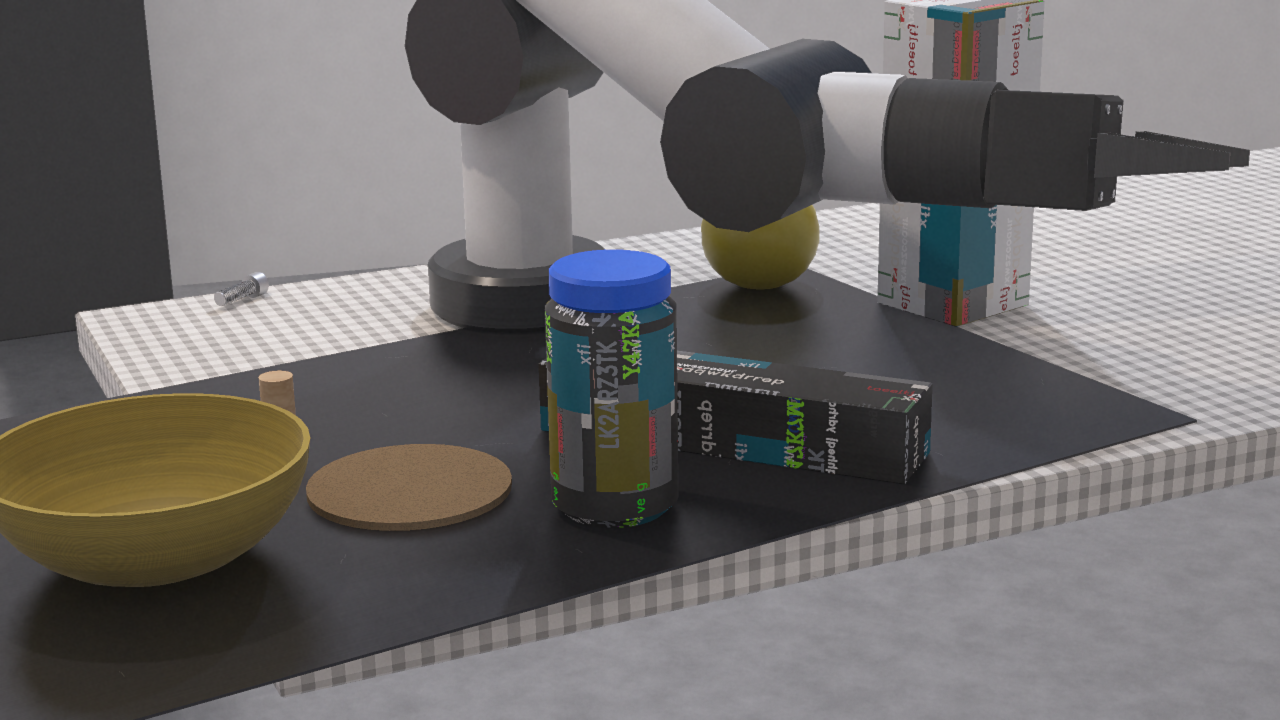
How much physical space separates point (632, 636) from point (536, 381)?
1.625m

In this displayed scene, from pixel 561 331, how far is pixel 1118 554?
7.187ft

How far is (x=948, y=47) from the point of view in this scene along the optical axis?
1.136 metres

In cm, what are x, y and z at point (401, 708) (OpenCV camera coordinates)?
(-31.0, 45.3, 250.1)

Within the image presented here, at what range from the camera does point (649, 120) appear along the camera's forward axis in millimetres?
4498

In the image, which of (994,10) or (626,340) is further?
(994,10)

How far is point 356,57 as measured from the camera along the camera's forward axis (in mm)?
4280

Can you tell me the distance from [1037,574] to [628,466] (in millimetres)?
2064

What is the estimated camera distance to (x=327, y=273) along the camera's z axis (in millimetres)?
4410

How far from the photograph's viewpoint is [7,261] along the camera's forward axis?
393.2cm

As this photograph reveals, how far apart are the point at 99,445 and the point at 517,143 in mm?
351

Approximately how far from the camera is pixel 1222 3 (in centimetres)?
477.8

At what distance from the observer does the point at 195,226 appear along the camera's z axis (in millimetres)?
4307

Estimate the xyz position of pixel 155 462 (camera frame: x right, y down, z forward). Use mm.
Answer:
(-234, 50, 931)

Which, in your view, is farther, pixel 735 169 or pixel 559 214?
pixel 559 214

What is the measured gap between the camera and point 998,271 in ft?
3.913
